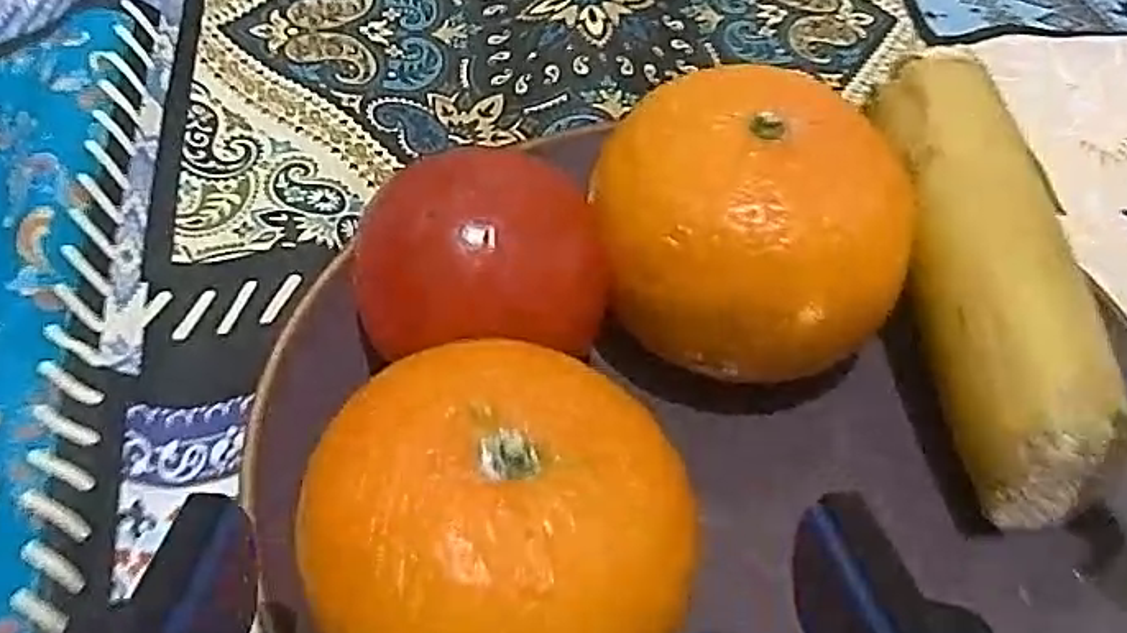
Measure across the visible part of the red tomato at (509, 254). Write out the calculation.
Actual size ≈ 4.6 cm
Edges: (349, 265), (605, 249)
Size in pixels = √((605 - 349)² + (265 - 249)²) = 256 px
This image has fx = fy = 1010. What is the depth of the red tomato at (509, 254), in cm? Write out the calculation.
Distance = focal length × actual size / size in pixels = 1010 × 4.6 / 256 = 18.1 cm
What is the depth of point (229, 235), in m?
0.224
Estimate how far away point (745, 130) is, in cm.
18.4
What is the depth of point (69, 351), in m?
0.188
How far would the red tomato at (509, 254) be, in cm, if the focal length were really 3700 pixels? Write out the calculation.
Distance = focal length × actual size / size in pixels = 3700 × 4.6 / 256 = 66.5 cm
